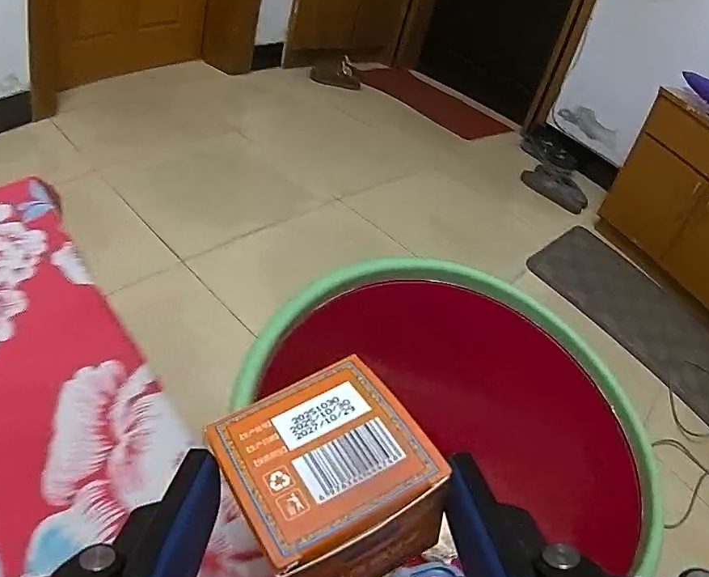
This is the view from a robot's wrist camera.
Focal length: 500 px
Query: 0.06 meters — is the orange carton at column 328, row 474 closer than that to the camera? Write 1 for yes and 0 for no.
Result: 0
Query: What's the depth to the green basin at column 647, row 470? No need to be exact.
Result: 0.24 meters
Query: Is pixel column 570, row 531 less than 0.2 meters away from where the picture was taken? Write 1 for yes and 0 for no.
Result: 0
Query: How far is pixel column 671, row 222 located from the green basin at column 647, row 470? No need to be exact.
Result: 1.50 meters
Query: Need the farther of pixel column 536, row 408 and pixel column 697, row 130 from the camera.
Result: pixel column 697, row 130
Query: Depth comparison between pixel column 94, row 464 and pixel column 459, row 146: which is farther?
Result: pixel column 459, row 146
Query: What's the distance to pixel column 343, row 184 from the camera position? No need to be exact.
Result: 1.46 meters
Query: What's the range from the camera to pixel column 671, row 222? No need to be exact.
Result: 1.40 meters
